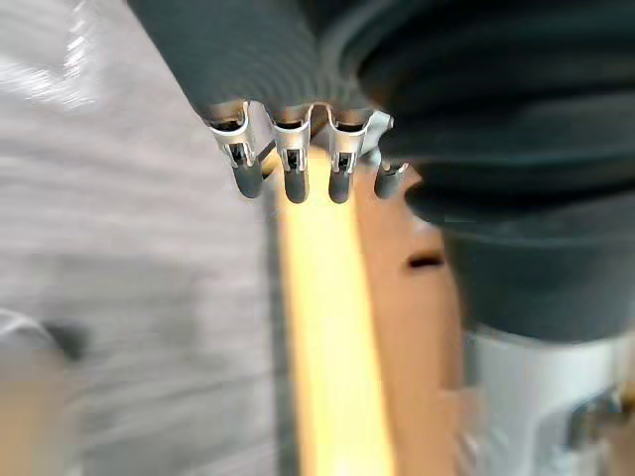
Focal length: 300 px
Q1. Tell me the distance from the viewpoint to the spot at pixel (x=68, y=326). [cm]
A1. 46.8

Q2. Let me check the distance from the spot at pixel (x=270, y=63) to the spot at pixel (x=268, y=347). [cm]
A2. 67.2

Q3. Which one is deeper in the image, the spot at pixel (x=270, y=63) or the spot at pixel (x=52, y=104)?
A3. spot at pixel (x=52, y=104)

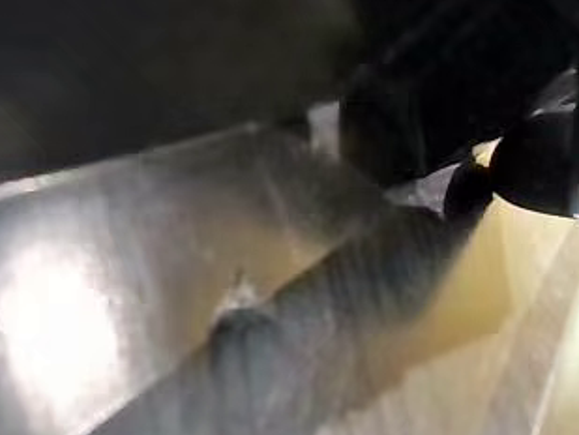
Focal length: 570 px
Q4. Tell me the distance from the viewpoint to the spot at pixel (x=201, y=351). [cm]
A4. 7.4

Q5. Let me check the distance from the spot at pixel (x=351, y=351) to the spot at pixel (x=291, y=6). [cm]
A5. 5.2

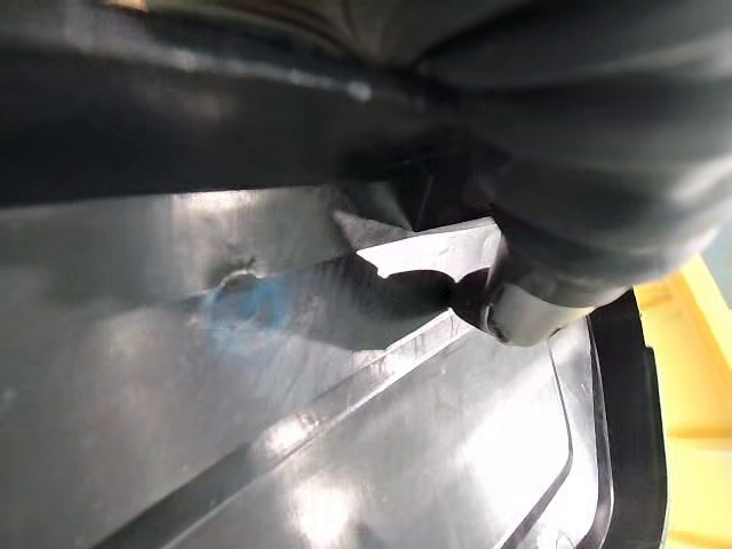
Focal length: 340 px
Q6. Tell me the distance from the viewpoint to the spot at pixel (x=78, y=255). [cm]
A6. 7.3

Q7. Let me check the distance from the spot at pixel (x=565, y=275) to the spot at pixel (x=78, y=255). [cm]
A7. 10.3

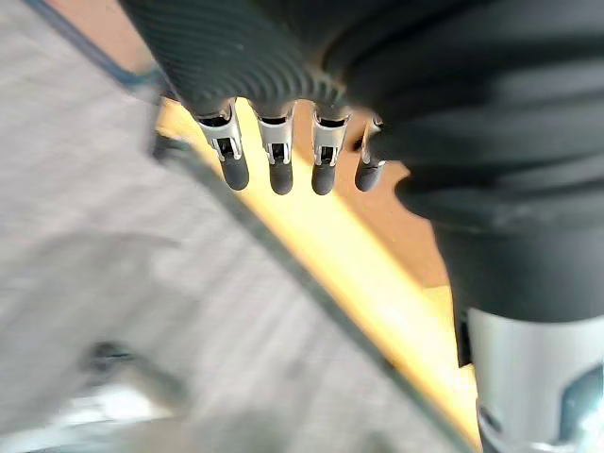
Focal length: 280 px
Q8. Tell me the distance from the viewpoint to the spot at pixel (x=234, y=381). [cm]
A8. 58.3

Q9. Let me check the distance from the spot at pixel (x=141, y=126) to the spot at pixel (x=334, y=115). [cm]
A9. 67.2

